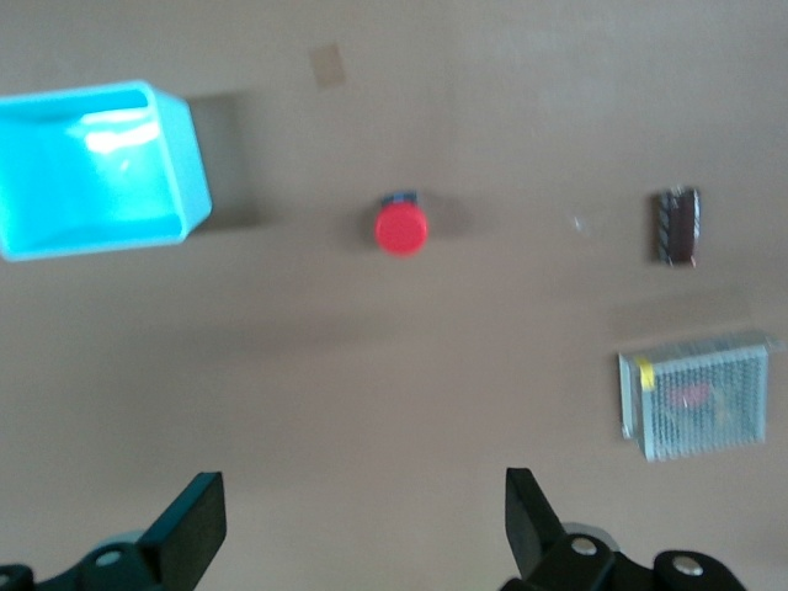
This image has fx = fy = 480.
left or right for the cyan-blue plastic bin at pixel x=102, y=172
Left.

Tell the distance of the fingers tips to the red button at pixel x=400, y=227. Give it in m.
0.214 metres.

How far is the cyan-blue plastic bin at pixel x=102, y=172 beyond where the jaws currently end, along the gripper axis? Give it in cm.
25.3 centimetres.

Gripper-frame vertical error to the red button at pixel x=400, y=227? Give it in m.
0.099 metres up.

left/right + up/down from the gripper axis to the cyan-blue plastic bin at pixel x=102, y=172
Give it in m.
0.242 metres left, 0.150 metres up.

